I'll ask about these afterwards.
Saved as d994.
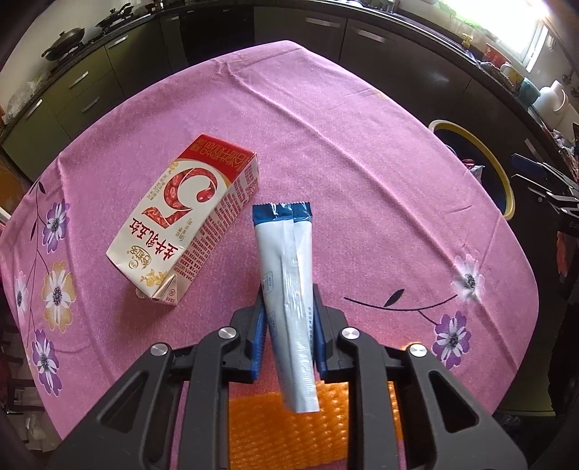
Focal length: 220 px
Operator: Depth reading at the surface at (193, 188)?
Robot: 12.9 centimetres
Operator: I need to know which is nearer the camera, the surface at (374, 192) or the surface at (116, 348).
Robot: the surface at (116, 348)
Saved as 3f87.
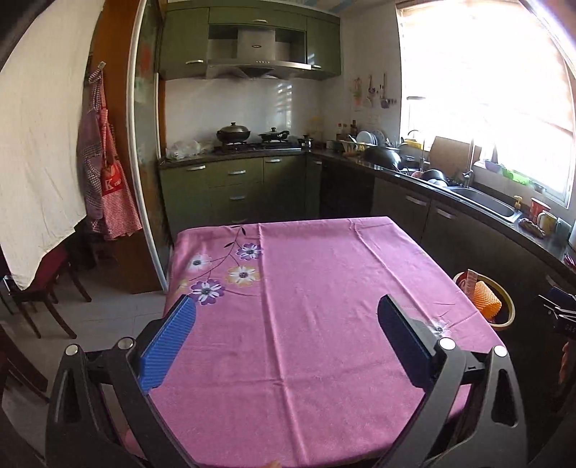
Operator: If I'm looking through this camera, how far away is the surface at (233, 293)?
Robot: 39.3 centimetres
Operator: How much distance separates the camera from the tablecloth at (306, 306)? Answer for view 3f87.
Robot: 36.7 centimetres
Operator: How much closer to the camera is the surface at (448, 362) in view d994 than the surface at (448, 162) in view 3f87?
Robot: 95.5 centimetres
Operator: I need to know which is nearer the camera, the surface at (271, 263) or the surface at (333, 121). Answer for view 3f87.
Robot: the surface at (271, 263)
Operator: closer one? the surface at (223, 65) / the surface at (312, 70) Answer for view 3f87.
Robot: the surface at (223, 65)
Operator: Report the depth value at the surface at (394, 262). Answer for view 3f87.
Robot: 48.0 centimetres
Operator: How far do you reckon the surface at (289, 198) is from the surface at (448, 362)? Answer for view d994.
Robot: 18.9 centimetres
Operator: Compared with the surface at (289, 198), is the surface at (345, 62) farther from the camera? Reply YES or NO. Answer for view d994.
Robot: YES
